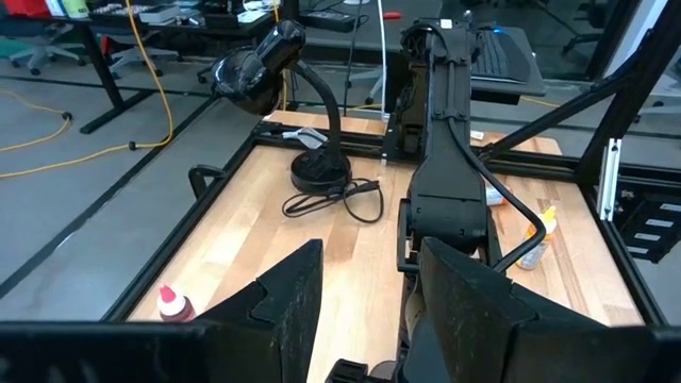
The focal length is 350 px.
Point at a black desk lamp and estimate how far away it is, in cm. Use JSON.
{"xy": [247, 72], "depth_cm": 58.0}
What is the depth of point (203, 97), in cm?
295.4
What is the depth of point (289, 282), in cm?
7.3
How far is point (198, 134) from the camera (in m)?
2.483
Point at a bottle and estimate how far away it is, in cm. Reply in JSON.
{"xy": [176, 309], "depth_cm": 39.8}
